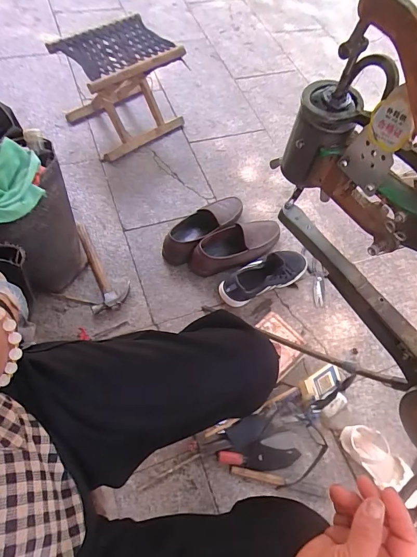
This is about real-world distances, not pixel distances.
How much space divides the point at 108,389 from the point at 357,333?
0.720m

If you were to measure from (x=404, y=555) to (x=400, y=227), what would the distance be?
27.5 centimetres

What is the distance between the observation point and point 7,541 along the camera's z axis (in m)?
0.277

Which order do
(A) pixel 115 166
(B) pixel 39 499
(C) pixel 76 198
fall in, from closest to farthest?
(B) pixel 39 499 → (C) pixel 76 198 → (A) pixel 115 166

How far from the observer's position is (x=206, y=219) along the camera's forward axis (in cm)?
99.8

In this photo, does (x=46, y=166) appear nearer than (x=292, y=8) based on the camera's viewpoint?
Yes

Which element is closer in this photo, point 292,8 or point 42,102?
point 42,102

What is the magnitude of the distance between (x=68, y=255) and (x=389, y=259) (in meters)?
0.888

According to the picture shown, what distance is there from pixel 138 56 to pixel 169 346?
44.69 inches

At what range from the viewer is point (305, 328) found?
2.988ft

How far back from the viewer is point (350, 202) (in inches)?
14.86

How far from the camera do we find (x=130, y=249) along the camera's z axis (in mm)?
1007

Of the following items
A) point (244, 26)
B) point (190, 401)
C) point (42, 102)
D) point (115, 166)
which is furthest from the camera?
point (244, 26)

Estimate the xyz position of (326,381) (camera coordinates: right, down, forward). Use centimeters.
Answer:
(27.1, 23.8, 81.9)

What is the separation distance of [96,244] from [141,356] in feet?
2.172

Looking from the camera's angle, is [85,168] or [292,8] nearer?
[85,168]

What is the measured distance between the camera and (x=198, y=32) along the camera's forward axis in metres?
2.070

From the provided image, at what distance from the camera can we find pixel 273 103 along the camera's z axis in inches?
58.24

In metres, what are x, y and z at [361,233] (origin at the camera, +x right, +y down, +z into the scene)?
(0.462, -0.135, 1.078)

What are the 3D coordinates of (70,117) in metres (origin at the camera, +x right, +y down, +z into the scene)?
(-0.495, -0.575, 1.275)

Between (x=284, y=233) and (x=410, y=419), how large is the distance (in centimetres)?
71.5

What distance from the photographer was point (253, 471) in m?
0.730

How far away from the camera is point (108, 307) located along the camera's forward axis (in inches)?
34.96
